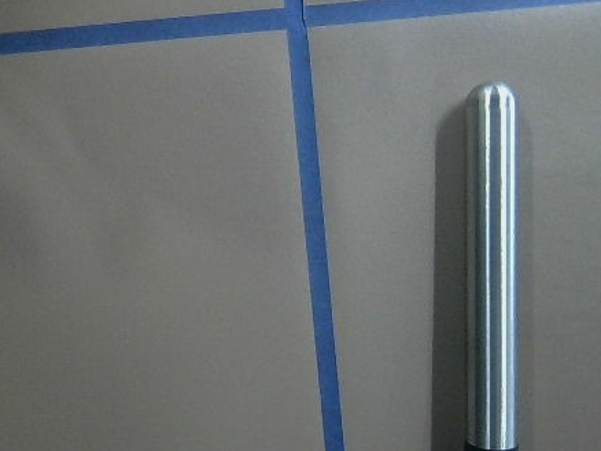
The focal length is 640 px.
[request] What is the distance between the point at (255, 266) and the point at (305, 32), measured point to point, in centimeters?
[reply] about 11.6 centimeters
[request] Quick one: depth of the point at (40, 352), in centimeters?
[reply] about 31.1 centimeters
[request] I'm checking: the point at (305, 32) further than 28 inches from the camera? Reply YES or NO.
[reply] NO
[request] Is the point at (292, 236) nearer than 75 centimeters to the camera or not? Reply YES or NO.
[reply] YES
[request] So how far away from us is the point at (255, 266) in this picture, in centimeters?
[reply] about 31.5 centimeters
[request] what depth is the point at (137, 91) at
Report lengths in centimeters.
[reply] about 30.6 centimeters
